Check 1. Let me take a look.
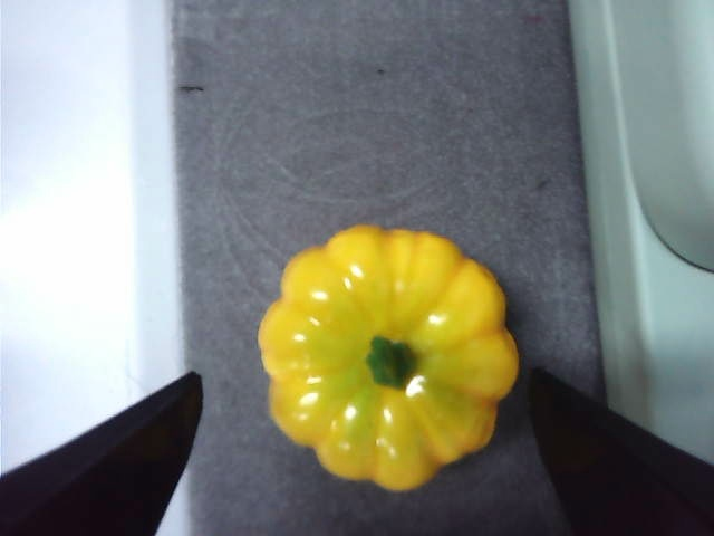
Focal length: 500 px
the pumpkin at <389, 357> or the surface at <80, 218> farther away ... surface at <80, 218>
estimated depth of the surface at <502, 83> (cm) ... 20.1
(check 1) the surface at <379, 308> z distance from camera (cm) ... 14.3
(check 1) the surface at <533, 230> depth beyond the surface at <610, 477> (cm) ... 10.9
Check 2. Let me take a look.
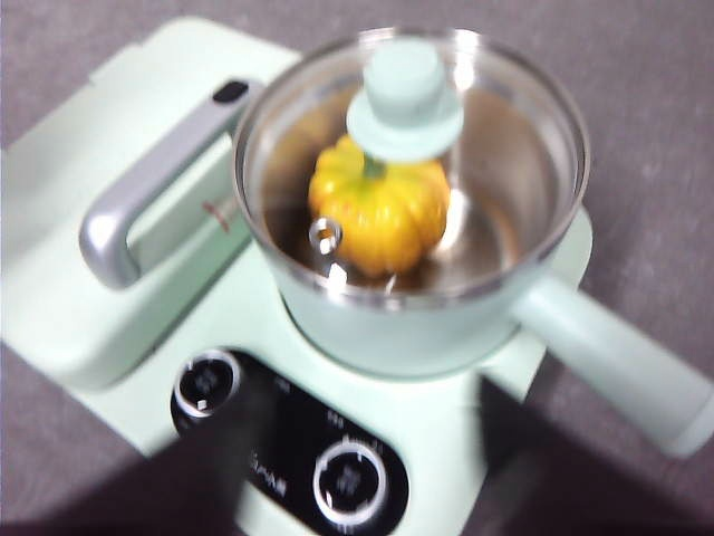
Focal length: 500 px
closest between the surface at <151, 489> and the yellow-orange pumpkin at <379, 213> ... surface at <151, 489>
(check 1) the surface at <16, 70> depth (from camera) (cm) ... 20.4
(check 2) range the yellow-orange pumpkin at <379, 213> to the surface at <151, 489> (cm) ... 20.1
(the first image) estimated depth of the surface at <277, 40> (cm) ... 20.4
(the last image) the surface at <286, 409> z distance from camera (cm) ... 25.8
